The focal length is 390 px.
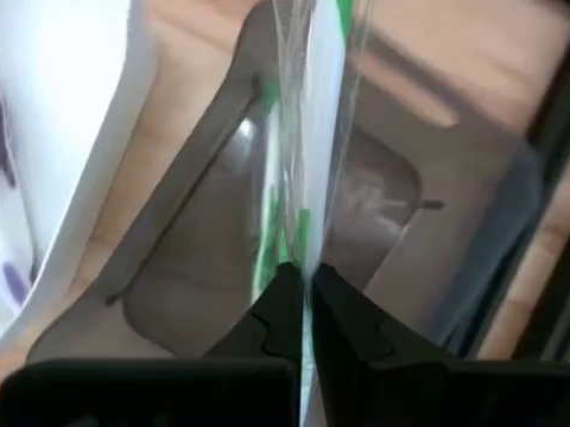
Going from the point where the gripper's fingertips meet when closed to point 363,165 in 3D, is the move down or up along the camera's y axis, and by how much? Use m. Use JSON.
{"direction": "up", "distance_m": 0.048}

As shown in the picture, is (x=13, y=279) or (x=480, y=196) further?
(x=480, y=196)

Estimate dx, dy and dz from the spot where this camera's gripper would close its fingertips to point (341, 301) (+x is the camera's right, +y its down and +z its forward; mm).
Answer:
(5, -1, -29)

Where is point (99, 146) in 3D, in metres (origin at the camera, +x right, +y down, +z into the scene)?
(-0.091, -0.033, 0.184)

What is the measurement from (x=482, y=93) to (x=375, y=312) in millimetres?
215

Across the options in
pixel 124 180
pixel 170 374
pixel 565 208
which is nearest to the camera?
pixel 170 374

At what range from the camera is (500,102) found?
0.790 feet

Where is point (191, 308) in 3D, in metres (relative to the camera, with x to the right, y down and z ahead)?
(-0.056, 0.057, 0.228)

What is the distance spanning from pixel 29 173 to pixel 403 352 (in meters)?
0.211

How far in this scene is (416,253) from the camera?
0.238 m

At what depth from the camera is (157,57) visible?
21.8cm

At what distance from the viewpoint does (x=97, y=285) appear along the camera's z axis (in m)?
0.223

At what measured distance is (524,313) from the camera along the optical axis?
25.0cm

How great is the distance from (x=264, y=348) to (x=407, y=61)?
0.221m

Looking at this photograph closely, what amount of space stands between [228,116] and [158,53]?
0.178 feet

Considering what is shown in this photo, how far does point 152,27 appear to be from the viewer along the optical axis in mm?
218

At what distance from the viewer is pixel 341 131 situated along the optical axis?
0.231 meters

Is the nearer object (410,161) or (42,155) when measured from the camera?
(42,155)

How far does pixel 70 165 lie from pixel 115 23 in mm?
82

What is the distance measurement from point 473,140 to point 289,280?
7.65 inches

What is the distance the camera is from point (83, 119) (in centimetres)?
21.1

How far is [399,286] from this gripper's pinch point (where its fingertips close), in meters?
0.146

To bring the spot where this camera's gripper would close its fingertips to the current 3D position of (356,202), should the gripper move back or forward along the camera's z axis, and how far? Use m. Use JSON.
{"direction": "forward", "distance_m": 0.124}

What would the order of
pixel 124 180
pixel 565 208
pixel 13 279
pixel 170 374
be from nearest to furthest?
pixel 170 374 → pixel 13 279 → pixel 124 180 → pixel 565 208

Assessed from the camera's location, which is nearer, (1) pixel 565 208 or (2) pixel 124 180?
(2) pixel 124 180

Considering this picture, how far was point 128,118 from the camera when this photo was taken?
207 millimetres

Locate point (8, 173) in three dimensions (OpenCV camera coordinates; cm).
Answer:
(-14.3, -2.1, 19.3)
